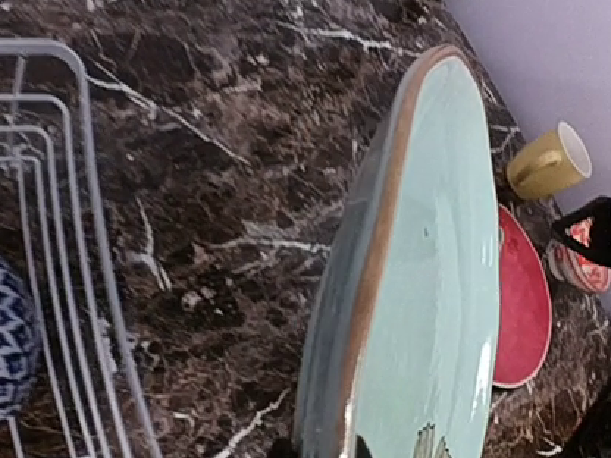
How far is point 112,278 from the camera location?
320 mm

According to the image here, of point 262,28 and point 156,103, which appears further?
point 262,28

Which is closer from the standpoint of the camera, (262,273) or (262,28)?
(262,273)

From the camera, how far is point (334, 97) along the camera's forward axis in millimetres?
517

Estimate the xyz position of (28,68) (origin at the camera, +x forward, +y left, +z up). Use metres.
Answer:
(0.336, 0.215, 0.121)

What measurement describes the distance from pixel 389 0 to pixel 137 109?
1.494ft

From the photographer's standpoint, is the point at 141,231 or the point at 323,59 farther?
the point at 323,59

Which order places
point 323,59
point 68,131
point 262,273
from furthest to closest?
1. point 323,59
2. point 262,273
3. point 68,131

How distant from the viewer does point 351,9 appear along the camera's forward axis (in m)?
0.60

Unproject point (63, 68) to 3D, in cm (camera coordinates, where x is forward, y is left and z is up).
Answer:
(35.3, 19.2, 12.4)

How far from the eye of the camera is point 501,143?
0.69 m

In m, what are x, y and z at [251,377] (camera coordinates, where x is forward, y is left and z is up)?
(0.353, 0.038, -0.108)

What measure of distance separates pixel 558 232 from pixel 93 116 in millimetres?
409

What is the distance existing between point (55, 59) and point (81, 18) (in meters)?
0.05

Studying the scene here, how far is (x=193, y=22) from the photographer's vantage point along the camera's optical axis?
44.6cm

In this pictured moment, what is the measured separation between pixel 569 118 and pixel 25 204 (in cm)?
78.6

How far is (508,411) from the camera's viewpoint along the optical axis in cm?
48.9

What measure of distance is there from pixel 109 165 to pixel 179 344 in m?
0.14

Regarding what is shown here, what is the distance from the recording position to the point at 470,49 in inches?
30.16

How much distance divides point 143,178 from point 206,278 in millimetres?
88

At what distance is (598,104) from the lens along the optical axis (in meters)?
0.70

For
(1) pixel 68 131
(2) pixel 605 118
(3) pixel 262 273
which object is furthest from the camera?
(2) pixel 605 118

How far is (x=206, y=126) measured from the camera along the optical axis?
41.1cm
